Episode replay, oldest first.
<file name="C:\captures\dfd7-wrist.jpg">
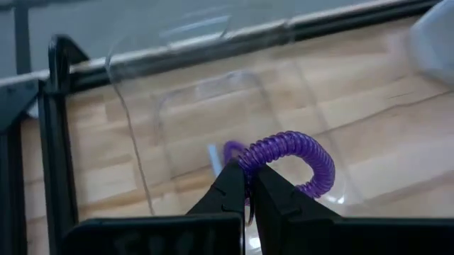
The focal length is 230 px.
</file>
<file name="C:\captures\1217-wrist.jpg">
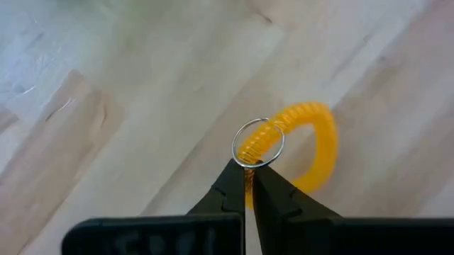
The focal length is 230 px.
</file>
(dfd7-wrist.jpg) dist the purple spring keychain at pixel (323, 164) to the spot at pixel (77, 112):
30 centimetres
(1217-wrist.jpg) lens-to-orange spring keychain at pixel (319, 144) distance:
12 centimetres
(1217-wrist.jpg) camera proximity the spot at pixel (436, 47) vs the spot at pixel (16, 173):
The spot at pixel (436, 47)
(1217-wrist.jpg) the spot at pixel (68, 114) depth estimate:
14 centimetres
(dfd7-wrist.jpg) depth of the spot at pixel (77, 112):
29 centimetres
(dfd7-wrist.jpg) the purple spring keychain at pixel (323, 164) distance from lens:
11 centimetres
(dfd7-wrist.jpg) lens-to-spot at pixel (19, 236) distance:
24 centimetres
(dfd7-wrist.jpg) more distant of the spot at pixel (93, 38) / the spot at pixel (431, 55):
The spot at pixel (93, 38)
